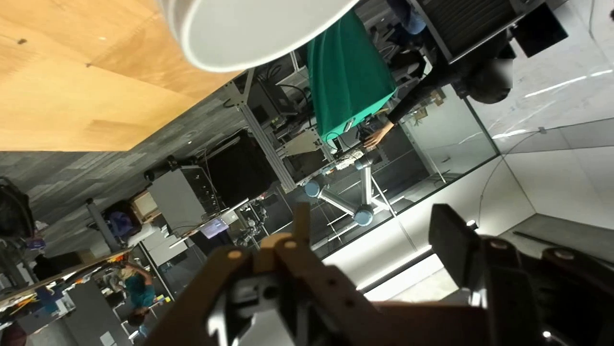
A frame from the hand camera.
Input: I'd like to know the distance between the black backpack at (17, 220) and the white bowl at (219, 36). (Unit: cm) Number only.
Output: 276.0
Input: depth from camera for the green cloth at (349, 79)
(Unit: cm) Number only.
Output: 221.2
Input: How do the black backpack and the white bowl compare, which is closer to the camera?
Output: white bowl
